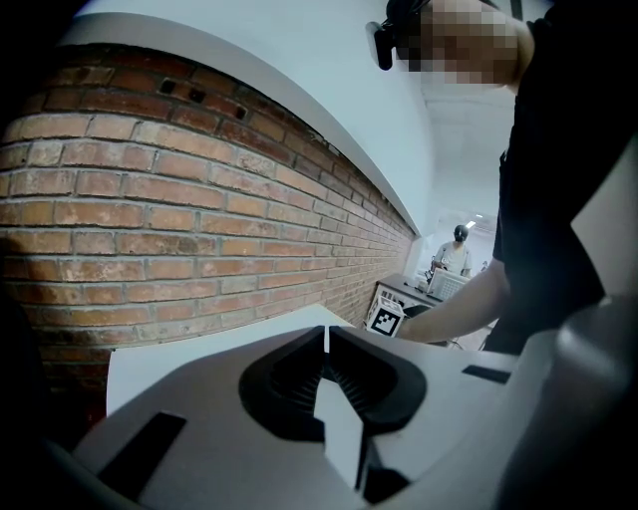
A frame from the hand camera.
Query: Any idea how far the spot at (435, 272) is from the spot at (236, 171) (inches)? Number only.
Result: 62.2
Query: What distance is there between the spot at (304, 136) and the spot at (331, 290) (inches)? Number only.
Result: 28.7
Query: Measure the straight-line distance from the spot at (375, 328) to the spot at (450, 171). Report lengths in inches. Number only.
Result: 131.5
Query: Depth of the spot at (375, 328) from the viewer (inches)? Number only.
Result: 11.9
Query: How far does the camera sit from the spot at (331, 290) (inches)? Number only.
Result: 32.7
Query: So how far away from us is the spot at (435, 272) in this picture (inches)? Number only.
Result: 46.8
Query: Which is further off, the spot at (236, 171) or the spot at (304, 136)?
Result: spot at (304, 136)
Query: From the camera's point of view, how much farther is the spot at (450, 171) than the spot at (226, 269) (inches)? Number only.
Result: 66.3
